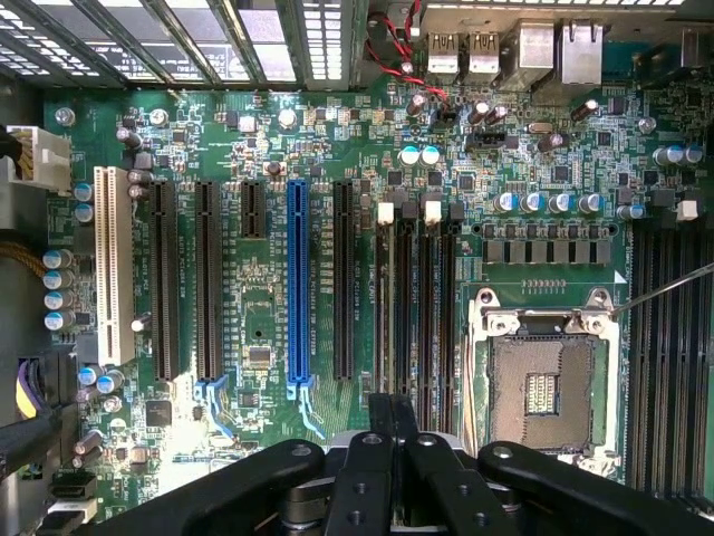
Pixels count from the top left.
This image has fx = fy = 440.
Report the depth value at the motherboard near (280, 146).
About 202 mm from the camera.
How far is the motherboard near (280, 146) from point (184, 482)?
approx 164 mm
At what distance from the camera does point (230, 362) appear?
I'd estimate 206 mm.
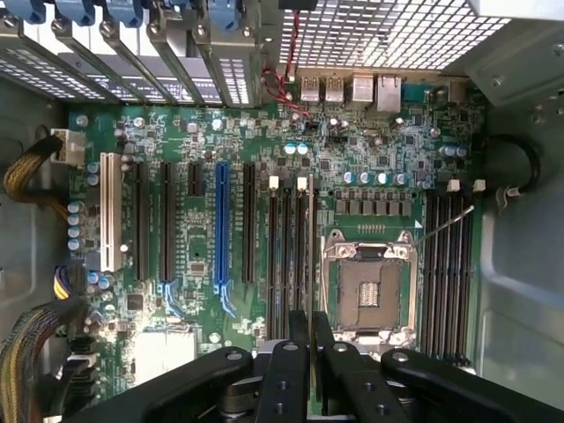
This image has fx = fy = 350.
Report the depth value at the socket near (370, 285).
About 274 mm from the camera.
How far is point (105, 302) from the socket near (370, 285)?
approx 207 mm
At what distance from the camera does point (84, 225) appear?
I'd estimate 260 mm.
